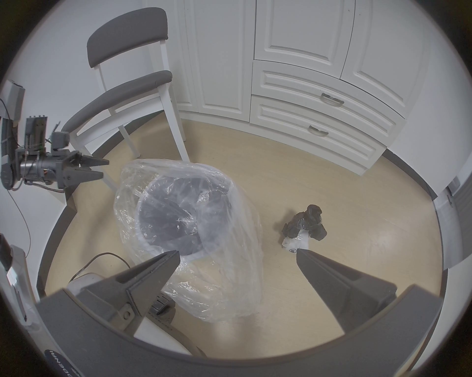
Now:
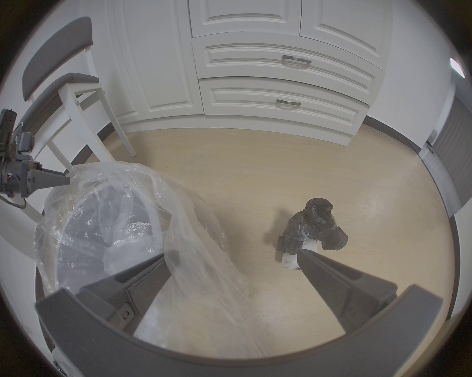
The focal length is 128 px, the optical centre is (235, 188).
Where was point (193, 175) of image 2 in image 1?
[233, 170]
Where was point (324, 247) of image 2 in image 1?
[310, 236]
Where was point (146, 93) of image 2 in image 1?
[204, 92]
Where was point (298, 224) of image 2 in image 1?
[299, 218]
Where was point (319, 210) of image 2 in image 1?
[313, 212]
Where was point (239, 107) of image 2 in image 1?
[279, 124]
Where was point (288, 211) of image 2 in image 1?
[295, 211]
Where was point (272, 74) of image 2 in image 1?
[311, 105]
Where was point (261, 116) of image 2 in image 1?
[294, 135]
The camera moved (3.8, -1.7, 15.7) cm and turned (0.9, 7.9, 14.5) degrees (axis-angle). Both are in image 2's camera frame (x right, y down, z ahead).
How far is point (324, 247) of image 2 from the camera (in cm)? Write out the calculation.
Same point in image 1: (310, 236)
Lens distortion: too large to triangulate
Depth by eye ≈ 19.2 cm
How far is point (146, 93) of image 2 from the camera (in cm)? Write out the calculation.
Same point in image 1: (204, 92)
Lens distortion: too large to triangulate
Depth by eye ≈ 49.5 cm
